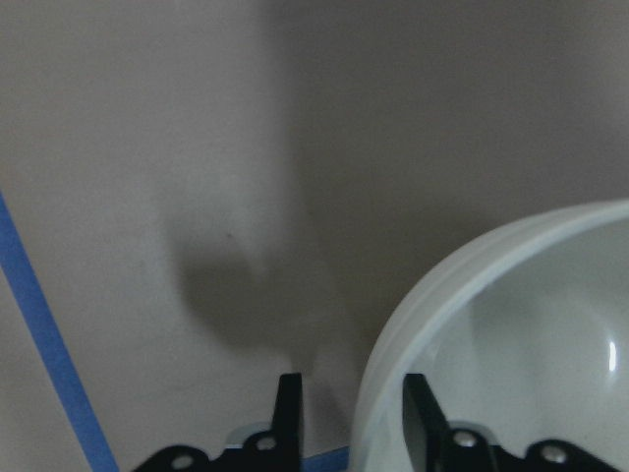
I need to know: is the spot at pixel column 338, row 438 over 300 mm from the camera? True or false?
Answer:
False
how far away is the spot at pixel column 579, row 398 from the camera in this shot
(Unit: millimetres)
Answer:
~187 mm
How far does the spot at pixel column 463, row 84 lie from the point of view of this shot? (Unit: millimetres)
Answer:
~161 mm
Depth reading at the spot at pixel column 366, row 306? (Unit: millimetres)
Answer:
~175 mm
Checking: how far is the spot at pixel column 286, row 277 from my camera right now? (Unit: millimetres)
Answer:
~170 mm
